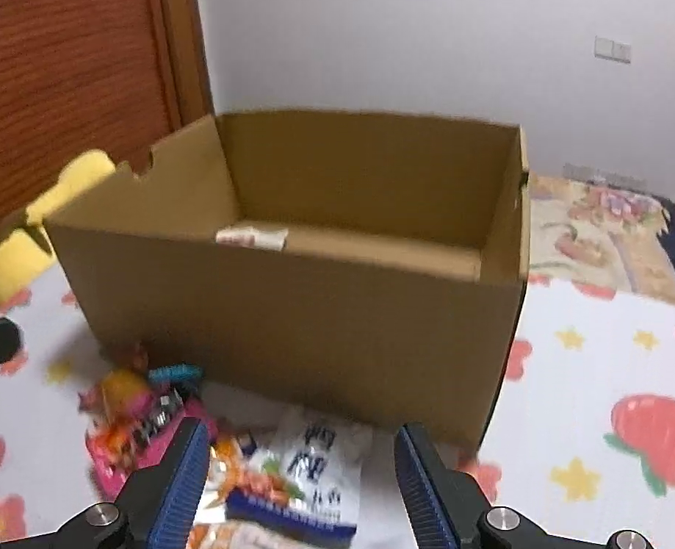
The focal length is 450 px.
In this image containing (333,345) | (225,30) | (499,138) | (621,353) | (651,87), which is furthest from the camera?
(225,30)

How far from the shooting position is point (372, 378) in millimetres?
235

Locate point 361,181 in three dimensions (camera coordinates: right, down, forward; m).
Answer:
(0.023, -0.089, 0.430)

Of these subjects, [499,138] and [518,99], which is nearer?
[499,138]

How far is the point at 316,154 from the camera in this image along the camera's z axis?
0.431 metres

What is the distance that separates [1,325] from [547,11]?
2.065m

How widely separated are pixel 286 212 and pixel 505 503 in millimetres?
357

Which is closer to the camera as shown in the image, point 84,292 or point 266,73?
point 84,292

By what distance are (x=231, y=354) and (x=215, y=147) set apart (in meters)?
0.262

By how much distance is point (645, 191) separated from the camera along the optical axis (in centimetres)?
176.3

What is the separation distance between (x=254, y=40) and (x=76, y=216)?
2079 millimetres

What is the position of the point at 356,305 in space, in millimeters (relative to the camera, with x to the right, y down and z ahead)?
(9, 14, 206)

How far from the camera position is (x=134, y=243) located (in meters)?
0.237

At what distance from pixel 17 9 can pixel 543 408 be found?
1.127 meters

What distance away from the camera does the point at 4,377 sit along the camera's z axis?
1.010 ft

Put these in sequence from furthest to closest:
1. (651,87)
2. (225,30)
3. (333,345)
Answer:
(225,30), (651,87), (333,345)

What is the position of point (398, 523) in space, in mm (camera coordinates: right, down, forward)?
(34, 129, 209)

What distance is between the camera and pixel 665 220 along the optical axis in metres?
1.061

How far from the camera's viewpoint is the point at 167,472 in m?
0.086

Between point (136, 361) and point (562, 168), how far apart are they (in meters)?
2.073

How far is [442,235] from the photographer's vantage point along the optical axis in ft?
1.401

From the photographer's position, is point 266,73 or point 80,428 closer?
point 80,428

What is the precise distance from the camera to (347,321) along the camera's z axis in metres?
0.215
